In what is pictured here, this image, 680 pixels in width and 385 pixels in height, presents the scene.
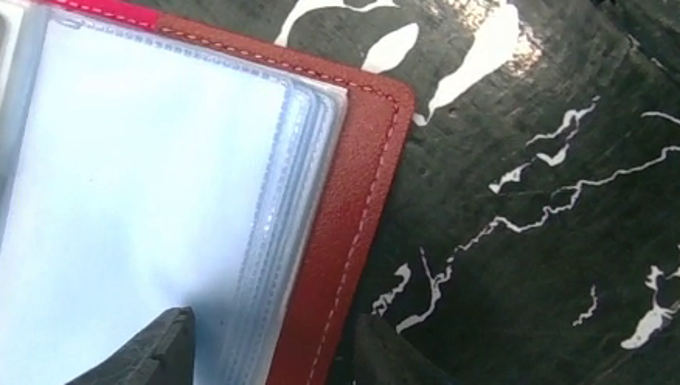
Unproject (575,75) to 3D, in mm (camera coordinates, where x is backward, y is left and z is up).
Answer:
(-145, -48, 24)

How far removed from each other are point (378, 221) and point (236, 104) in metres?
0.039

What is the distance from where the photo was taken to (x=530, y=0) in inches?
5.69

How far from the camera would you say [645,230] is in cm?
14.5

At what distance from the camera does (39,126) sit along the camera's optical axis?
14.7 centimetres

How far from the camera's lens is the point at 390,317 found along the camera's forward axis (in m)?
0.151

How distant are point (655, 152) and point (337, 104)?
0.217 ft

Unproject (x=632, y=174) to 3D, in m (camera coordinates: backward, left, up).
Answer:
(-0.145, -0.060, 0.003)

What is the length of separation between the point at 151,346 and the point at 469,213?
0.240 ft

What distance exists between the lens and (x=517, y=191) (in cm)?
14.7

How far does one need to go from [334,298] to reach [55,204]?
2.64 inches

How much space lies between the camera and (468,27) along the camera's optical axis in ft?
0.479

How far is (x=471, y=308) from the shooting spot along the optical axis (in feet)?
0.490

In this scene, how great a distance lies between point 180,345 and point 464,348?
2.47 inches

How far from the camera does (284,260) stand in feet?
0.485

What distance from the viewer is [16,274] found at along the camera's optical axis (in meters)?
0.150

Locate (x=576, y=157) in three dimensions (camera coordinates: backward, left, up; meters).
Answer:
(-0.146, -0.049, 0.007)

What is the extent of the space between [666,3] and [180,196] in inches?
4.54
